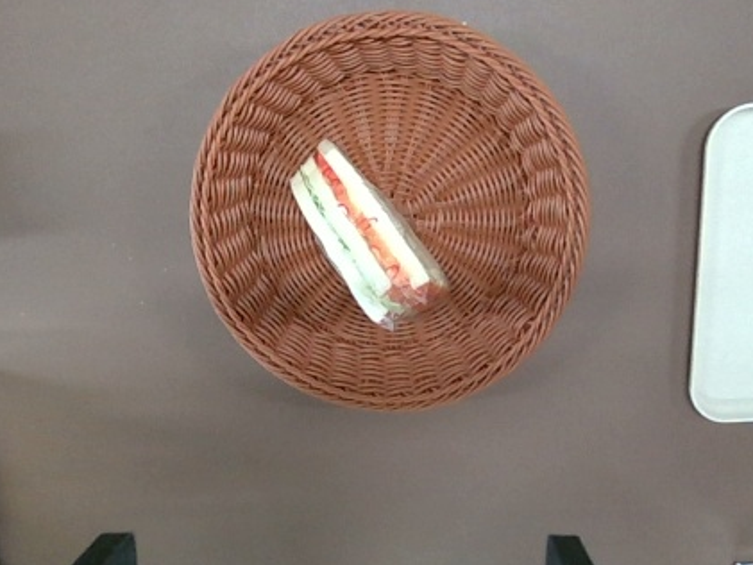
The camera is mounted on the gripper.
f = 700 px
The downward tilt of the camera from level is 78°.
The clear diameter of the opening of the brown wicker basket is 0.273 metres.
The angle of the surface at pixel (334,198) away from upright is 47°.
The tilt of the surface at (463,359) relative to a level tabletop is 52°.
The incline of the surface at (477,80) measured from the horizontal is 63°.
